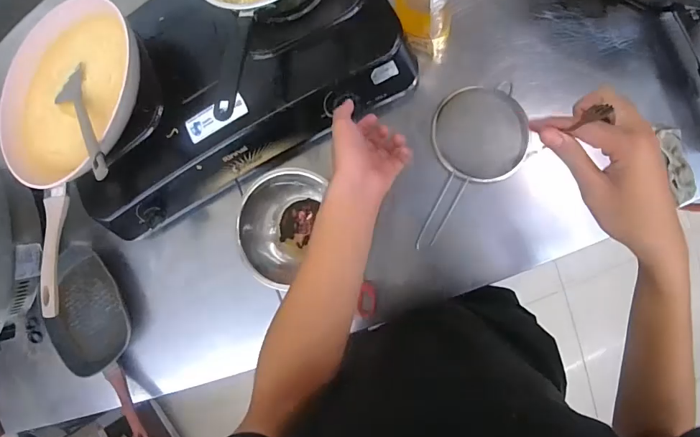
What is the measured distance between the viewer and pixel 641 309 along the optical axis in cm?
31.4

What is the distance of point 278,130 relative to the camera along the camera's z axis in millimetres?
786

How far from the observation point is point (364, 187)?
48.0cm

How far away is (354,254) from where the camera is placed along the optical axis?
46.5 centimetres

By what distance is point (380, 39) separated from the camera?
591mm

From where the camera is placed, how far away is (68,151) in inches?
23.66

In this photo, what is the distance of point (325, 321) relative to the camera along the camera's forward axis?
1.452ft

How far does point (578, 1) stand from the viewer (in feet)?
2.105

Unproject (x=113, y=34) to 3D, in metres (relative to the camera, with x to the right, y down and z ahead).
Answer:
(-0.362, -0.294, 0.571)

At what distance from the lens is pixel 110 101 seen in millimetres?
582
